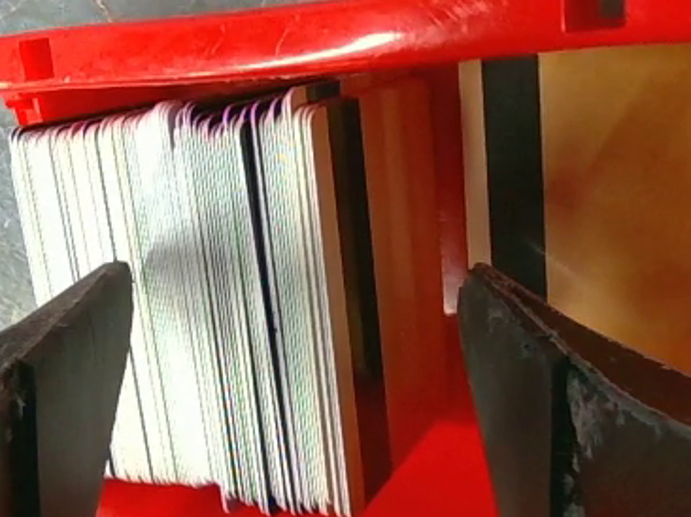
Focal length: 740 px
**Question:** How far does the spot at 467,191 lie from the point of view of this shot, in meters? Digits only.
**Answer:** 0.169

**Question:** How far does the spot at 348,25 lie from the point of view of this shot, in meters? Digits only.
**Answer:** 0.103

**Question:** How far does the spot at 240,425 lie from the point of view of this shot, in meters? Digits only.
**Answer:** 0.154

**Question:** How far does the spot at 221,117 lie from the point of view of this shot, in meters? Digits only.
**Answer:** 0.133

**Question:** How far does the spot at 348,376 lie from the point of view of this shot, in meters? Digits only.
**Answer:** 0.145

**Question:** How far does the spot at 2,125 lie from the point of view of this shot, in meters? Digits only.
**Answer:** 0.231

